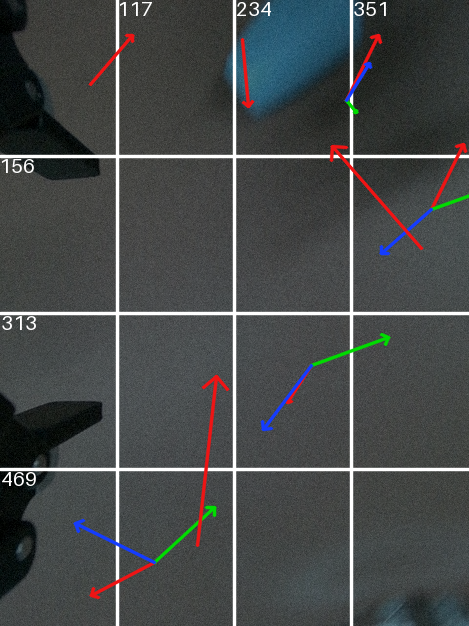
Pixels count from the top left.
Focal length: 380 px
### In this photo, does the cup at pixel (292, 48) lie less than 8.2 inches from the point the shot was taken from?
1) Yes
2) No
2) No

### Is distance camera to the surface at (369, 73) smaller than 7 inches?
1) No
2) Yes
1) No

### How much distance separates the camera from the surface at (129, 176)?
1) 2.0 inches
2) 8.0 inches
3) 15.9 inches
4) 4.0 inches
3) 15.9 inches

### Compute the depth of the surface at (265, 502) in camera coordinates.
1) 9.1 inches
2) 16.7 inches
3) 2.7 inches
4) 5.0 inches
2) 16.7 inches

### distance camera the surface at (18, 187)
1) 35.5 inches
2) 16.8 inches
2) 16.8 inches

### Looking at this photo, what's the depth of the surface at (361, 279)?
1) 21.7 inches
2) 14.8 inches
2) 14.8 inches

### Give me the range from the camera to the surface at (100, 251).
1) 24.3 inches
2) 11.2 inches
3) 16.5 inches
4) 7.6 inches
3) 16.5 inches

